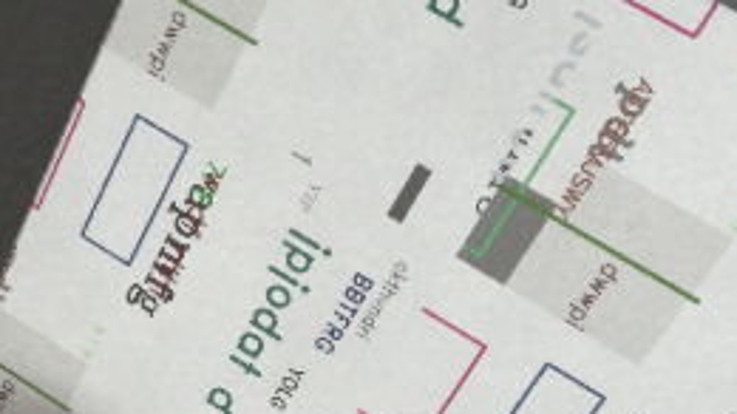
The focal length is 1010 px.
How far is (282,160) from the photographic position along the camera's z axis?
0.144 m

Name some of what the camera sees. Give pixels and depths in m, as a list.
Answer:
- box (403, 313): 0.146 m

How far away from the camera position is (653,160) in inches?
5.29

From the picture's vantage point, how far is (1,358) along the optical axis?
162mm

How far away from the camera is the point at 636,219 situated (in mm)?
137
